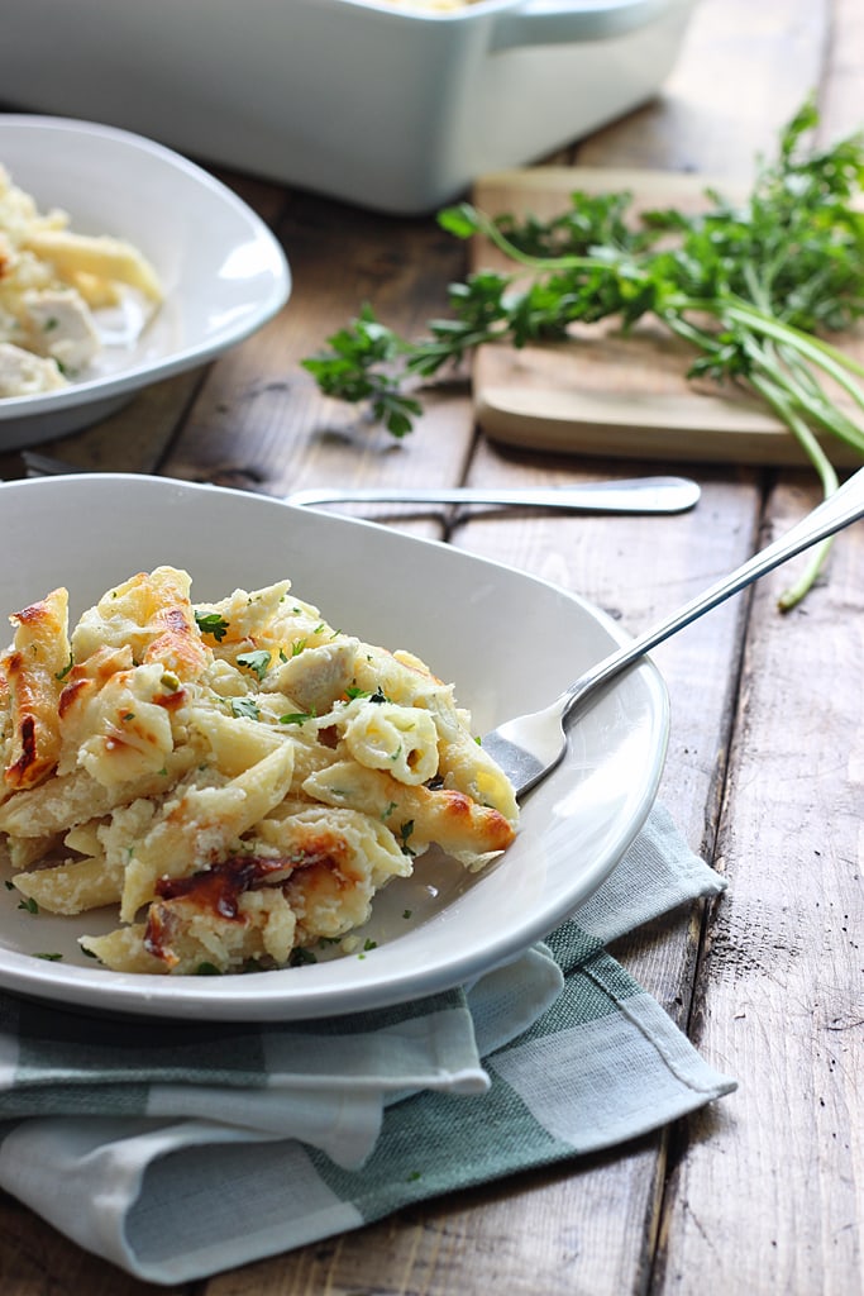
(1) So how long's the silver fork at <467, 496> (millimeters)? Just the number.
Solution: 190
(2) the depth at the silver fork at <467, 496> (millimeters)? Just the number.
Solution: 654
